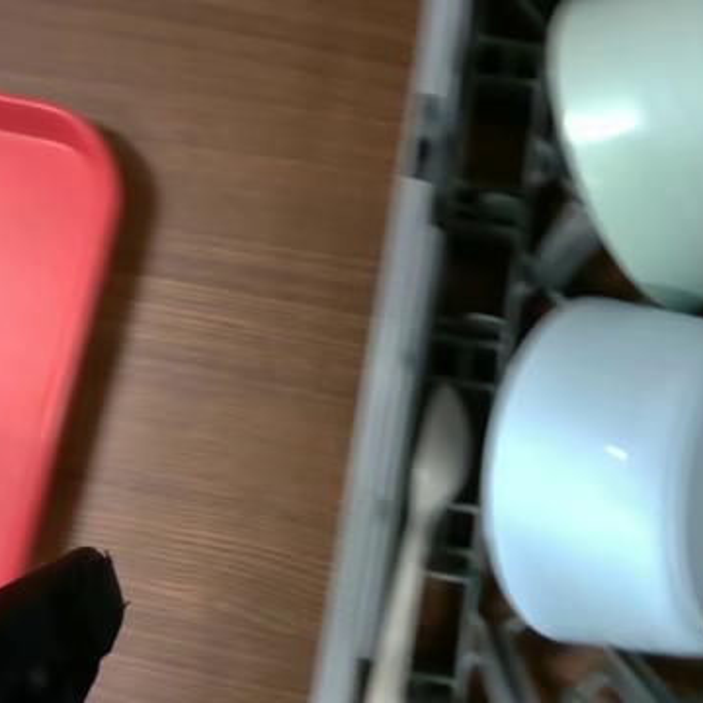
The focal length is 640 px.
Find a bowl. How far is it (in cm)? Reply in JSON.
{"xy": [639, 481], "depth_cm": 16.0}
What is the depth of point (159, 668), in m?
0.279
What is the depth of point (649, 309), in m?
0.201
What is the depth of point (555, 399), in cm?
17.7
